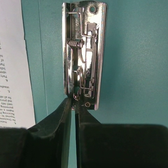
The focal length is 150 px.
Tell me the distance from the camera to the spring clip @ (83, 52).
12.8 cm

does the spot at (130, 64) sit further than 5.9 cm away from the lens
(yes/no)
Yes

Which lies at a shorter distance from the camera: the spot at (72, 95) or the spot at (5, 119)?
The spot at (72, 95)

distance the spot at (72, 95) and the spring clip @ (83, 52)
4.2 cm

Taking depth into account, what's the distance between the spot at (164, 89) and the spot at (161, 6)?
6.6 cm

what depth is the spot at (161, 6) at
10.7 cm

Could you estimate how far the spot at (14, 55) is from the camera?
13.9 cm

